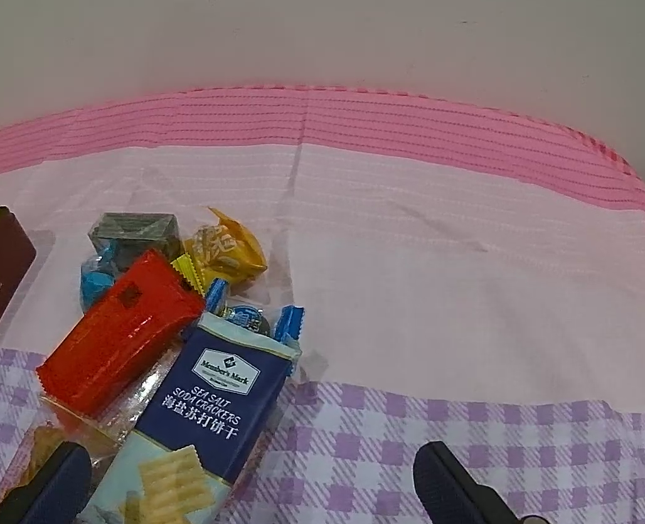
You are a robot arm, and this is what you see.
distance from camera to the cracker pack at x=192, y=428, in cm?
approximately 13.2 centimeters
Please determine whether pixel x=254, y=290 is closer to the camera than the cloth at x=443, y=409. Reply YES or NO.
NO
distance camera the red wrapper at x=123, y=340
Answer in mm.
approximately 162 millimeters
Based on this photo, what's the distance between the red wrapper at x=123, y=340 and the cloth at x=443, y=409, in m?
approximately 0.160 meters
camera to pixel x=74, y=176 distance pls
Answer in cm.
approximately 30.6 centimeters
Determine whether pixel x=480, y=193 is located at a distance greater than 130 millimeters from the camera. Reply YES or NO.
YES
